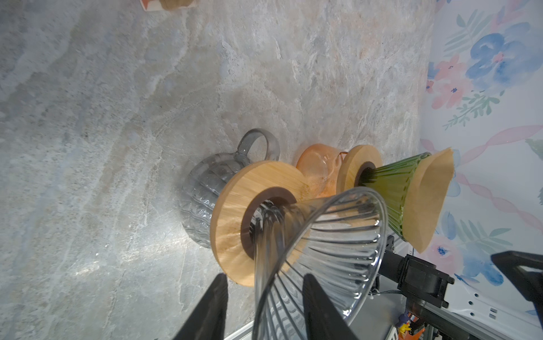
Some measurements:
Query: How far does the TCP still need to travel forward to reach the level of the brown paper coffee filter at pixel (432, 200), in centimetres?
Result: That'd be 12.2 cm.
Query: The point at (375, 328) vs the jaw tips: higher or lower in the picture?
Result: The point at (375, 328) is lower in the picture.
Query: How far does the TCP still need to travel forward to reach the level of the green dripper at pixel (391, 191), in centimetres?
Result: That'd be 10.8 cm.
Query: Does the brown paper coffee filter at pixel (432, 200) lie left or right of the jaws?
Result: Right for the brown paper coffee filter at pixel (432, 200).
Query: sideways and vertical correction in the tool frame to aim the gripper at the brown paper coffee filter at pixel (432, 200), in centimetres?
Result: The sideways and vertical offset from the gripper's axis to the brown paper coffee filter at pixel (432, 200) is 19.7 cm right and 3.8 cm down.
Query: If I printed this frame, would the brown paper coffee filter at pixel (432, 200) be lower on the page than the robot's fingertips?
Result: No.
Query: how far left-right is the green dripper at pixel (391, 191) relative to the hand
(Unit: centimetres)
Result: About 13.3 cm right, I think.
